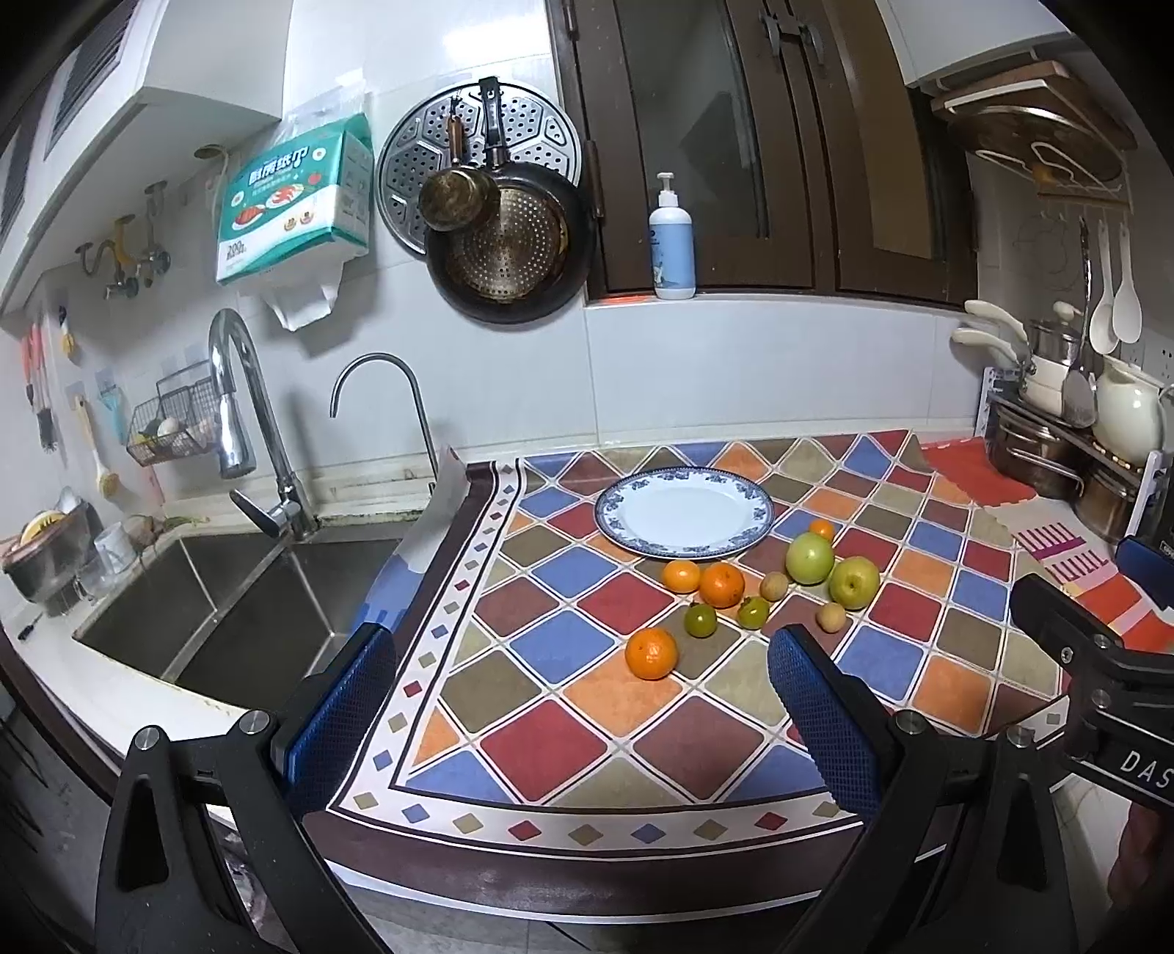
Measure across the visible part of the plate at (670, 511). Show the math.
True size ≈ 21.5 cm
Edge pixels: (595, 513), (773, 513)
Apparent size = 773 - 595 = 178 px
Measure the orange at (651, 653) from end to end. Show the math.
True size ≈ 3.9 cm
Edge pixels: (625, 657), (677, 650)
Apparent size = sqrt((677 - 625)^2 + (657 - 650)^2) = 52 px
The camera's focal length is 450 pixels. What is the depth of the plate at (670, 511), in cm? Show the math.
Distance = focal length * true size / apparent size = 450 * 21.5 / 178 = 54.4 cm
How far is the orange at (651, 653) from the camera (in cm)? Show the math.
Distance = focal length * true size / apparent size = 450 * 3.9 / 52 = 33.8 cm
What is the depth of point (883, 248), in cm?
55.2
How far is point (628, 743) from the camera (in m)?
0.28
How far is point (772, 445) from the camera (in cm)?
62.2
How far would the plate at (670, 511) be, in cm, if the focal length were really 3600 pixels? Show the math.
Distance = focal length * true size / apparent size = 3600 * 21.5 / 178 = 434.8 cm
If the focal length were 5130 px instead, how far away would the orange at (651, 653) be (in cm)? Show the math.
Distance = focal length * true size / apparent size = 5130 * 3.9 / 52 = 384.8 cm
